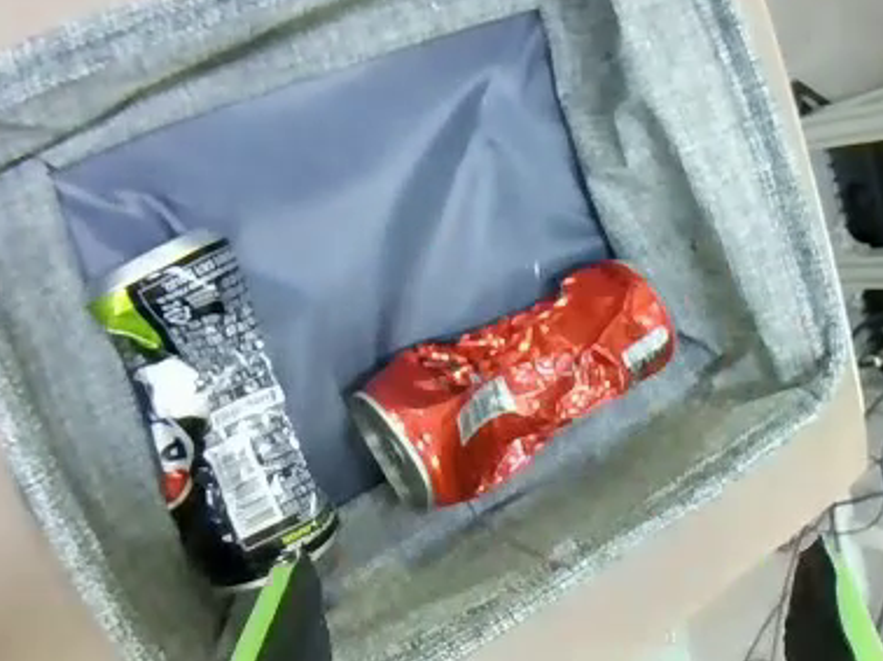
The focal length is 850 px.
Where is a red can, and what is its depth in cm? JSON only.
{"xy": [515, 381], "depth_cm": 30.8}
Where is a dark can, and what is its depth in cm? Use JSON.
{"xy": [220, 409], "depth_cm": 25.8}
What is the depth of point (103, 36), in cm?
21.1
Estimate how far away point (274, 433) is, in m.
0.27
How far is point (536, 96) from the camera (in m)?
0.35
